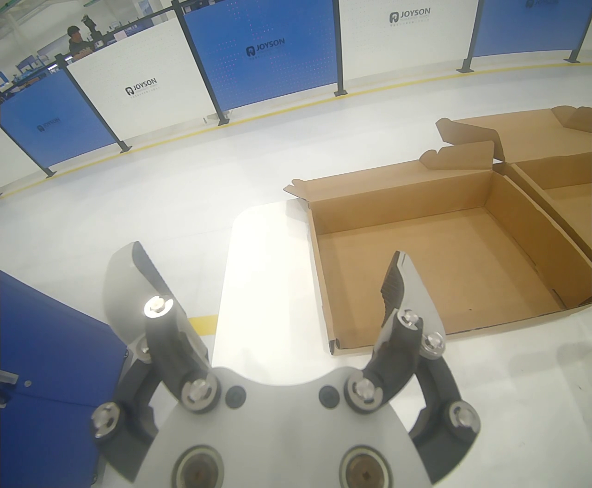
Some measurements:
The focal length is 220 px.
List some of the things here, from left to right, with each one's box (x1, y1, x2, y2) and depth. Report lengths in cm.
black barrier post: [56, 54, 132, 153]; 225.0 cm
white barrier panel: [69, 18, 215, 140]; 252.3 cm
black barrier post: [172, 0, 229, 126]; 202.4 cm
blue barrier panel: [185, 0, 337, 110]; 237.1 cm
open cardboard box: [285, 141, 592, 354]; 32.1 cm
black barrier post: [333, 0, 347, 97]; 267.7 cm
white barrier panel: [339, 0, 478, 79]; 227.0 cm
black barrier post: [456, 0, 485, 73]; 245.5 cm

